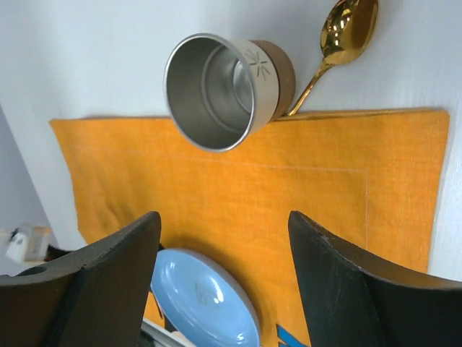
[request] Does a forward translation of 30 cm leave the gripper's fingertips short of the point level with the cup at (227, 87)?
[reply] No
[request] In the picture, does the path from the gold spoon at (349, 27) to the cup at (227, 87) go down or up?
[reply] Down
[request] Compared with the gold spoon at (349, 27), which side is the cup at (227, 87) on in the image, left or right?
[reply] Left
